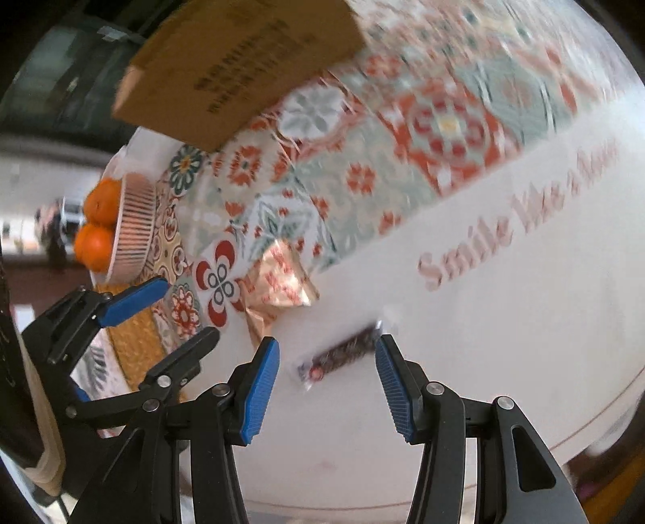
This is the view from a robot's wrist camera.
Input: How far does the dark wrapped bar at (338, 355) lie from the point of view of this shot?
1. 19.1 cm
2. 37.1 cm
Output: 1.
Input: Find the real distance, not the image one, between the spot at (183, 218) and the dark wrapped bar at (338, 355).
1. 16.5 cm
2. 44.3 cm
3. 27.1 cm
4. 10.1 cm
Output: 3.
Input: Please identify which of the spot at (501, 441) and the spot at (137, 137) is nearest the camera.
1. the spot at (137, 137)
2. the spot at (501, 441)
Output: 2.
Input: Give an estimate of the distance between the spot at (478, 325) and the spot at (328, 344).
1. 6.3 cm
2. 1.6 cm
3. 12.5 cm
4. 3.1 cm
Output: 3.
